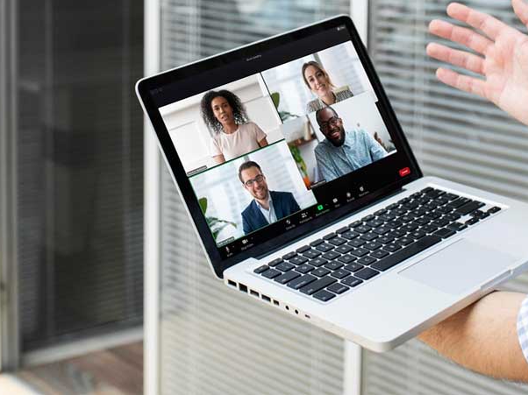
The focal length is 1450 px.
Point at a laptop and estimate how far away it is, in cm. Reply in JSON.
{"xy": [332, 191], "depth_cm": 149.1}
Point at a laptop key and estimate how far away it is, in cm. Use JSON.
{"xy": [405, 253], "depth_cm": 138.4}
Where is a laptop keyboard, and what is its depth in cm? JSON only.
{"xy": [374, 243], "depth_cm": 140.6}
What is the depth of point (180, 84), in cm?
144.2
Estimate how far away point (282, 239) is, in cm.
143.8
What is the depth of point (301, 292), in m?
1.317
